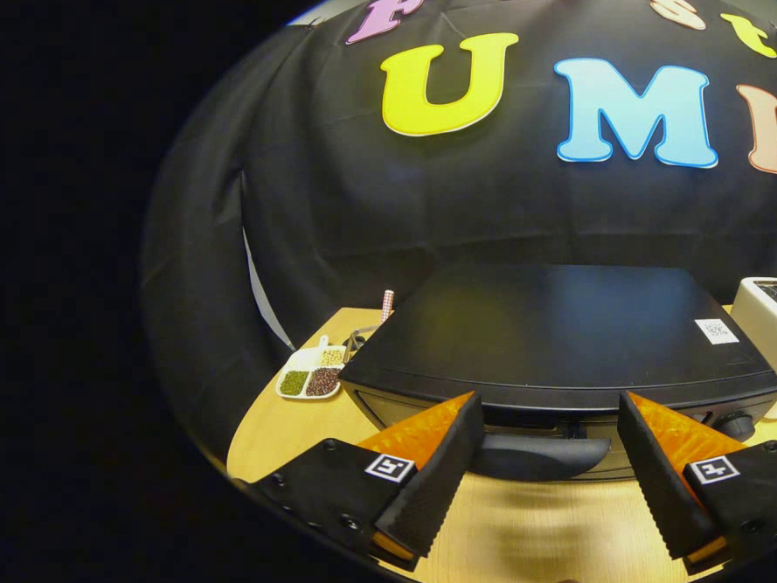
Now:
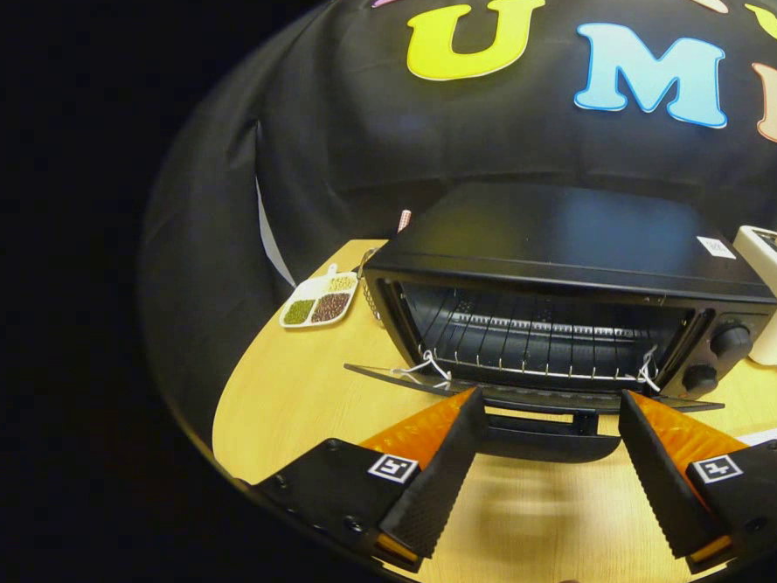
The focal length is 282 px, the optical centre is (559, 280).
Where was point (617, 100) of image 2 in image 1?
[602, 148]
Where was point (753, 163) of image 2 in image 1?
[748, 201]
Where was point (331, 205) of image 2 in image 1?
[319, 270]
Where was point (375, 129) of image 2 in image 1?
[356, 191]
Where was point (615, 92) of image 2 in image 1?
[600, 139]
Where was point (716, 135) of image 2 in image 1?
[707, 175]
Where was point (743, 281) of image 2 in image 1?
[744, 374]
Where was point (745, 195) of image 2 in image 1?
[742, 236]
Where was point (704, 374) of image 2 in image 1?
hidden
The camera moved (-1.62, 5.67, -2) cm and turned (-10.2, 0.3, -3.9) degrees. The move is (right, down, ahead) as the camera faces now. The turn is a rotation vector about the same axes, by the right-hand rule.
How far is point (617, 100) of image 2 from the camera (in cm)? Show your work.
Same point in image 1: (602, 148)
Lens distortion: too large to triangulate
Depth ≈ 46.9 cm
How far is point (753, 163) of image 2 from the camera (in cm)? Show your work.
Same point in image 1: (748, 201)
Lens distortion: too large to triangulate
Depth ≈ 54.3 cm
